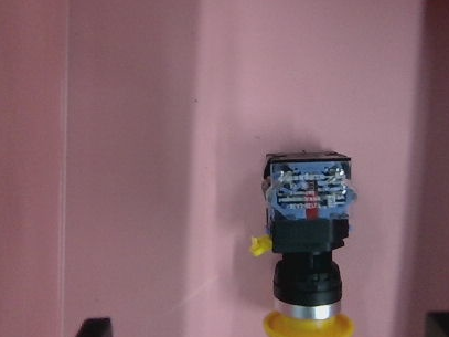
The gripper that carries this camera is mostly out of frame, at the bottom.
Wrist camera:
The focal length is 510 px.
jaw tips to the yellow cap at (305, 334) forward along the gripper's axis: 4.7 cm
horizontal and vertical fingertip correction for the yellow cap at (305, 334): 1.9 cm right, 2.6 cm down
